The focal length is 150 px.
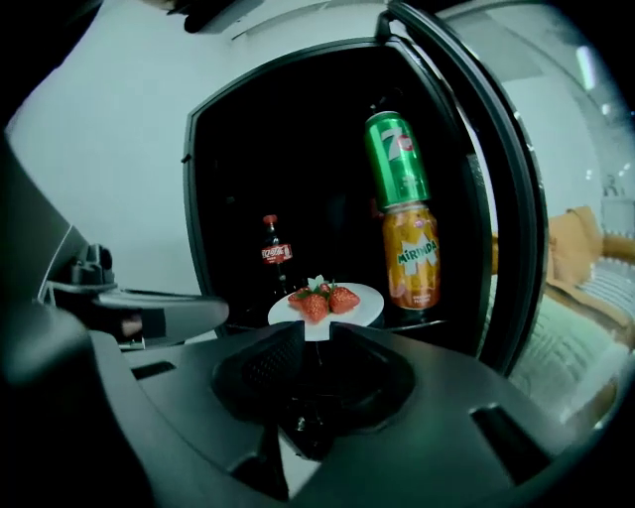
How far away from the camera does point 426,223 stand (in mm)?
126

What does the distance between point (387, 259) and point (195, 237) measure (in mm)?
254

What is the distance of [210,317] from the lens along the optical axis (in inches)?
3.59

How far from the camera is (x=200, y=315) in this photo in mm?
85

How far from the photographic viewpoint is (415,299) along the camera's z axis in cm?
13.6

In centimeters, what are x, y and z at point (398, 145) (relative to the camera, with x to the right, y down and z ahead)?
(7.9, -10.6, 12.0)

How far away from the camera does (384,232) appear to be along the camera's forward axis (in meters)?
0.16

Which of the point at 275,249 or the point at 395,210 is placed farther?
the point at 275,249

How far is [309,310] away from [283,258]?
0.14 meters

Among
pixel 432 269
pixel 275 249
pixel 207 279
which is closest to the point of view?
pixel 432 269

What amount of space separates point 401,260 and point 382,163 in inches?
4.04

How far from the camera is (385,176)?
0.14 metres

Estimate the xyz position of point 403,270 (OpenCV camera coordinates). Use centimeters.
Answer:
(8.6, 1.9, 14.1)

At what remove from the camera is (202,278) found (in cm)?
18.4

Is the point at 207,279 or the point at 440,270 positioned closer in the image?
the point at 440,270

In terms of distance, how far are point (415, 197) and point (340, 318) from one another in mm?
143

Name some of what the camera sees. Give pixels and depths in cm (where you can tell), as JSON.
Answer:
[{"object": "cola bottle", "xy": [276, 257], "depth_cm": 26.6}, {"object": "dark fridge", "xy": [229, 197]}, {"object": "green can", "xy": [397, 160], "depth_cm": 12.4}, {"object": "orange can", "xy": [411, 257], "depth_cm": 13.3}, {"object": "glass door", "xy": [500, 208]}]

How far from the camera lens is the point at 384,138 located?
0.12 m
